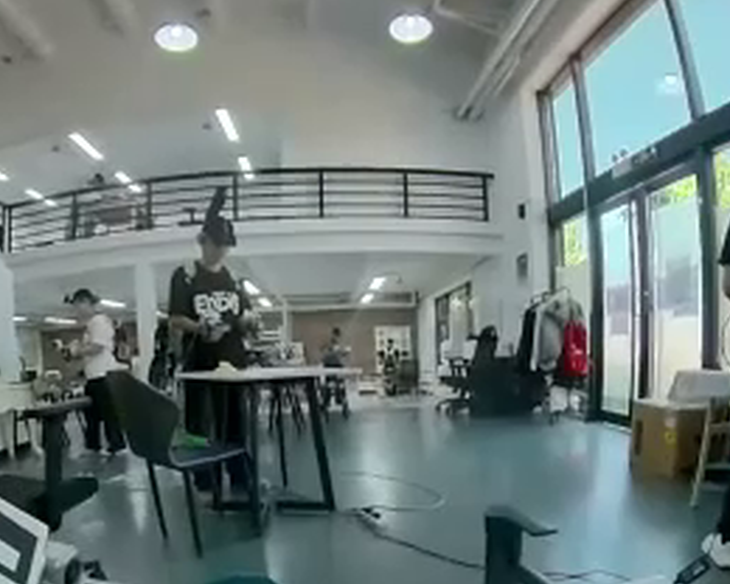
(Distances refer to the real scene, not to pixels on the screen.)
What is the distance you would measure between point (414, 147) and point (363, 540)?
5763mm

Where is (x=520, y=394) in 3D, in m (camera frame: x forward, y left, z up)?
(4.764, -1.866, -1.156)

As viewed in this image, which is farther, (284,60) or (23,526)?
(284,60)

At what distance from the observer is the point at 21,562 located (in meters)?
0.162

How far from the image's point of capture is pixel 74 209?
6067 mm

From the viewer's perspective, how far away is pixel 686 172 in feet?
10.545

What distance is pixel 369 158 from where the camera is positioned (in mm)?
6339

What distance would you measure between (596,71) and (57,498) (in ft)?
19.205

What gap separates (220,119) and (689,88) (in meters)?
5.922

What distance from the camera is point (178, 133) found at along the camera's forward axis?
21.575 ft

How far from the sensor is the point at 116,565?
4.522 feet

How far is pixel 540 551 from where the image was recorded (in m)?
1.434

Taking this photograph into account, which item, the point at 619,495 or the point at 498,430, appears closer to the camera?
the point at 619,495

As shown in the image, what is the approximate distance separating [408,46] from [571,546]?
22.144 ft

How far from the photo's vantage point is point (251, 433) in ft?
6.253

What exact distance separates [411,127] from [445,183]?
3.248ft

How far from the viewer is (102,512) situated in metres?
1.979

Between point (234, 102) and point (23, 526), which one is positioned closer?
point (23, 526)

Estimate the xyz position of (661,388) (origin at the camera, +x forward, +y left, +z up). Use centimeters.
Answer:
(334.8, -273.2, -73.9)

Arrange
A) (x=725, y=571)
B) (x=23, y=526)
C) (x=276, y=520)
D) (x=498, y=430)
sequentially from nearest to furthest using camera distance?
(x=23, y=526) → (x=725, y=571) → (x=276, y=520) → (x=498, y=430)

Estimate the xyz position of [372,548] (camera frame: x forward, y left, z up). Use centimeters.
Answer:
(155.3, -2.2, -106.7)

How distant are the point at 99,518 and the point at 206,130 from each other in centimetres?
603.6

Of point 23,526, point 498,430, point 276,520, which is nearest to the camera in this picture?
point 23,526
